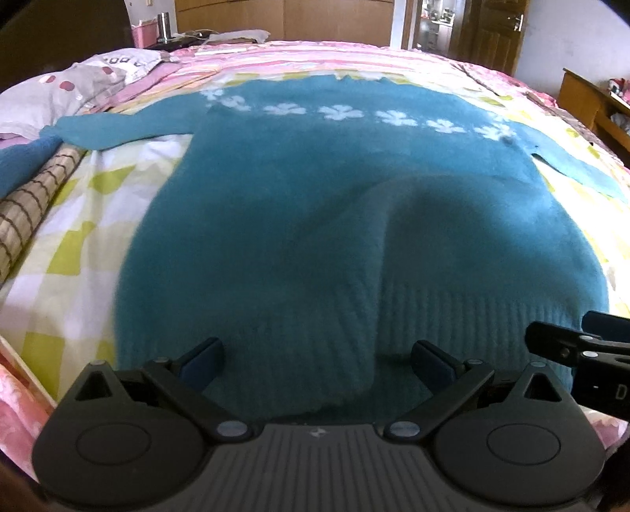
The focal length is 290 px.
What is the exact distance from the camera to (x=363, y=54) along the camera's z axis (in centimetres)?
75.9

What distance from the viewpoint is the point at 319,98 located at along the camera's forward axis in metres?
0.362

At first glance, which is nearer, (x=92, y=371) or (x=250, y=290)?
(x=92, y=371)

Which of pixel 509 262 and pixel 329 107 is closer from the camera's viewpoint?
pixel 509 262

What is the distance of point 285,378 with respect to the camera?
131 mm

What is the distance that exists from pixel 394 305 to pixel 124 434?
14.5cm

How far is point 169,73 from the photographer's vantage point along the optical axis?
646 millimetres

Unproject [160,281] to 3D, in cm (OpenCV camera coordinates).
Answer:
(-10.0, 0.5, 16.8)

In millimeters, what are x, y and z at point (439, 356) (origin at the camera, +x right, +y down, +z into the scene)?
(50, 34, 111)

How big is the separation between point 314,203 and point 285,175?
0.154 feet

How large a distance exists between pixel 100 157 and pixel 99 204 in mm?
132

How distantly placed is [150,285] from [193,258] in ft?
0.112

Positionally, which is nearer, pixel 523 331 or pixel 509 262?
pixel 523 331

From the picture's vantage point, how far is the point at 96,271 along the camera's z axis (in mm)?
180

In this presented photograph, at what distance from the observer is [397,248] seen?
181 mm

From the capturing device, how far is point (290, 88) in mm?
384

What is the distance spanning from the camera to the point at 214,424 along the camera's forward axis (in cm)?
6.0

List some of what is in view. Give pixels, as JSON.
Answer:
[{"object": "teal knitted sweater", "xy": [323, 221]}, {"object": "rolled striped cloth", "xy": [32, 197]}]
